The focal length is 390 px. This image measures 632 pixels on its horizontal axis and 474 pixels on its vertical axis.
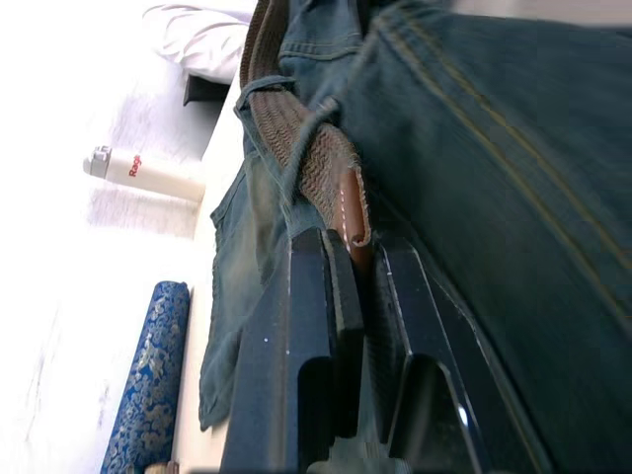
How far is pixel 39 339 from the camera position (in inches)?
22.32

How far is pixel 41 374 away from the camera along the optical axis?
1.783ft

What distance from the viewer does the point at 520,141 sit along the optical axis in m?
0.08

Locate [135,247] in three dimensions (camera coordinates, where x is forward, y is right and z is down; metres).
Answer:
(0.702, -0.330, 0.024)

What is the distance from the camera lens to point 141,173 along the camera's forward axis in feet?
2.34

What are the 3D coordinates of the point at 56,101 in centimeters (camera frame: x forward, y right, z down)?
(80.4, -54.8, -28.1)

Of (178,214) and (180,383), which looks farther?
(178,214)

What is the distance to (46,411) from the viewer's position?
523mm

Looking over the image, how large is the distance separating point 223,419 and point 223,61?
0.66m

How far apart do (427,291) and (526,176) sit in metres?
0.03

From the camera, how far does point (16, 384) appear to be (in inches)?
20.76

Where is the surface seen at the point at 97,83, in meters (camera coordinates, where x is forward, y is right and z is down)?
(0.871, -0.500, -0.344)

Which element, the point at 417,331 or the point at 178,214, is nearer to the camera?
the point at 417,331

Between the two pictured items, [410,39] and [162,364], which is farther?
[162,364]

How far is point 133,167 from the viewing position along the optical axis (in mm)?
708

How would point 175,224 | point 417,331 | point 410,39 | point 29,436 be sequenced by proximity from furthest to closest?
point 175,224
point 29,436
point 410,39
point 417,331

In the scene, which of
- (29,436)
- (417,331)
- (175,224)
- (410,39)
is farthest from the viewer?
(175,224)

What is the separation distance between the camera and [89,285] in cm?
63.5

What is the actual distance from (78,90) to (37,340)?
560 millimetres

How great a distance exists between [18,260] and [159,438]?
0.37 m

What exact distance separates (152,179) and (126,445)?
447mm

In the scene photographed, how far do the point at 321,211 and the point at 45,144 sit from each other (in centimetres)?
83.9

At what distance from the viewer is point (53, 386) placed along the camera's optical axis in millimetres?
541
